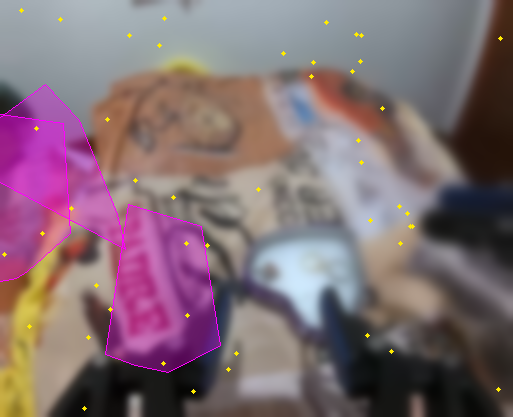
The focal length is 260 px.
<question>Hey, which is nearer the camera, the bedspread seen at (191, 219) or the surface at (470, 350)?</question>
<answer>The surface at (470, 350)</answer>
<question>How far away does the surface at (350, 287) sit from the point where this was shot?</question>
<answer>19.1 cm</answer>
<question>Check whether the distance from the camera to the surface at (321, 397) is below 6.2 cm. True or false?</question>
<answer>False</answer>
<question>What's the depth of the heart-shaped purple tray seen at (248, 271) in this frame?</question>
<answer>19.7 cm</answer>
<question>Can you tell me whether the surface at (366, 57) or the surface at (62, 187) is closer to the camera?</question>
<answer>The surface at (62, 187)</answer>
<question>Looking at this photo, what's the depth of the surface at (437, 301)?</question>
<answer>16.4 cm</answer>
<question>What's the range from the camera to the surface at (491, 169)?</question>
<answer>131.4 cm</answer>
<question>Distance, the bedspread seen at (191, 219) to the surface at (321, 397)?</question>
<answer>20.7 cm</answer>
